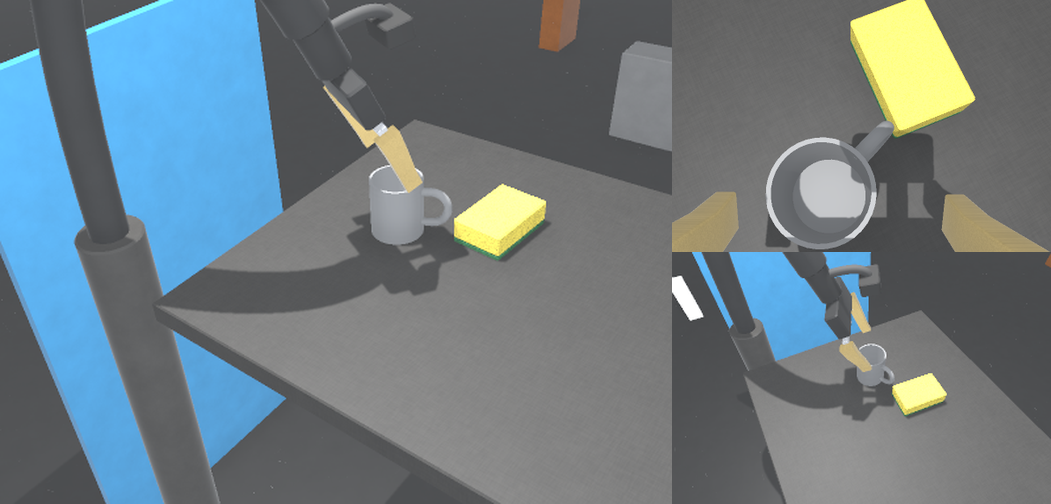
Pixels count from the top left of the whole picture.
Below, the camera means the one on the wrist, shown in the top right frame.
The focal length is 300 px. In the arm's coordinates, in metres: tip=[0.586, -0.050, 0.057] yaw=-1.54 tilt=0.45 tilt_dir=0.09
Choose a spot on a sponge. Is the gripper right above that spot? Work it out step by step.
Sponge: pixel (909, 66)
Spot straight below the gripper: (844, 209)
Offset right in the picture ≈ 0.051 m
Offset up in the picture ≈ 0.113 m
Picture right, in the arm's axes = (cos(yaw), sin(yaw)) = (cos(-1.54), sin(-1.54)) = (0.031, -1.000)
Picture up, in the arm's axes = (-sin(yaw), cos(yaw)) = (1.000, 0.031)
Move = offset right × picture right + offset up × picture up = 0.051 × (0.031, -1.000) + 0.113 × (1.000, 0.031) = (0.115, -0.047) m
New position = tip + move = (0.586, -0.050) + (0.115, -0.047) = (0.701, -0.097) m
Length of the move = √(0.115² + (-0.047)²) = 0.124 m
Lined up (within 0.02 m)? 0.124 ≥ 0.02, so no
